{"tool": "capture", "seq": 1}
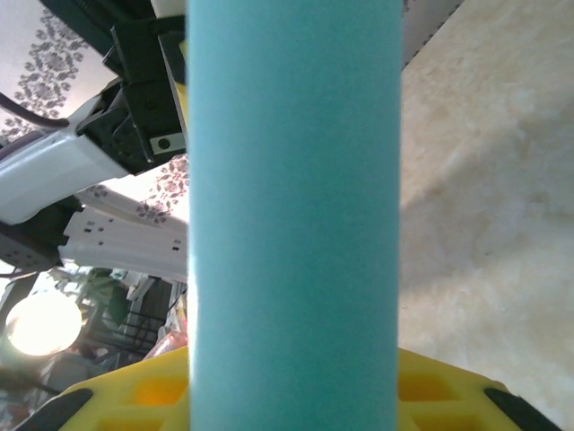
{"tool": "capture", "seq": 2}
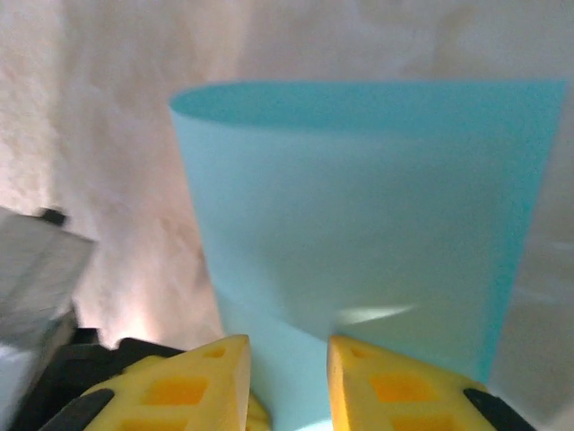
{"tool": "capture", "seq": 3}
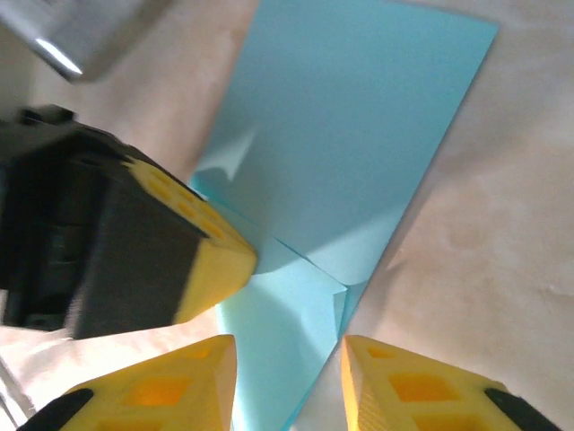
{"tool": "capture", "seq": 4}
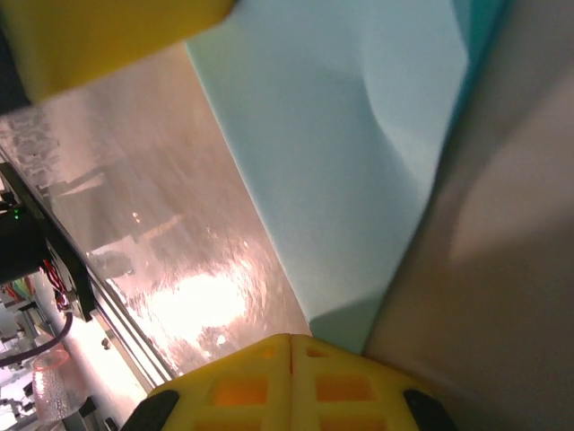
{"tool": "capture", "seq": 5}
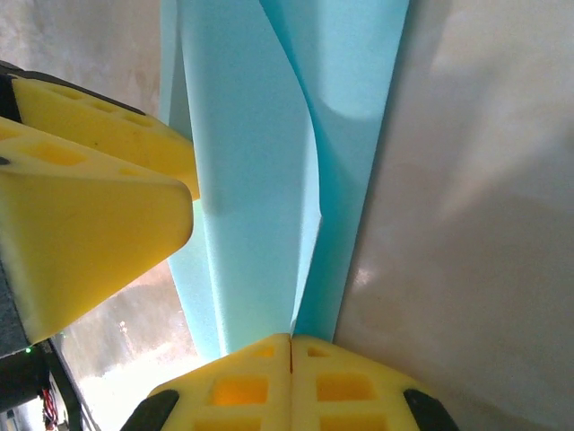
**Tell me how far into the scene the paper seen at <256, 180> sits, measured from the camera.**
9.5 cm

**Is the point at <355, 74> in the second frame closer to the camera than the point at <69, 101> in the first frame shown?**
yes

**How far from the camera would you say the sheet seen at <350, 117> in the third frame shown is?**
13.4 cm

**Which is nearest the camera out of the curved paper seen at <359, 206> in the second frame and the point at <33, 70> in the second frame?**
the curved paper seen at <359, 206> in the second frame

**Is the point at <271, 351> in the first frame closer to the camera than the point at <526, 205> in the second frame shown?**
yes

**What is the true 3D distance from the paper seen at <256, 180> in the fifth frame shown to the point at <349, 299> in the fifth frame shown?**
3.9 cm

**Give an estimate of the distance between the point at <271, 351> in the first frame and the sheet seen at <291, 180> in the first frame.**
2.7 cm

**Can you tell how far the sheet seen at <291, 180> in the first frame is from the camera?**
5.4 cm

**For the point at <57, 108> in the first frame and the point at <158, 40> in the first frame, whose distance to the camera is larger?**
the point at <57, 108> in the first frame

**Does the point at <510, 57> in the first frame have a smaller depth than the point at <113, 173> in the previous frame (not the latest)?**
no

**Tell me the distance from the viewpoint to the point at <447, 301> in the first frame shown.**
35.7 cm

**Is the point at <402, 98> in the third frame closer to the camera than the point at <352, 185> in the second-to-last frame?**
no

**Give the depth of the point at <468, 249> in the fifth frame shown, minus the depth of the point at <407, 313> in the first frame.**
-32.4 cm

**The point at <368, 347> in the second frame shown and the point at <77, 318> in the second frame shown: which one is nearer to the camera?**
the point at <368, 347> in the second frame shown

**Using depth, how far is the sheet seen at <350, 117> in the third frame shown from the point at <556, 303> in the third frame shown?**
9.0 cm

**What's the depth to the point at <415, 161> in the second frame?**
8.7 cm

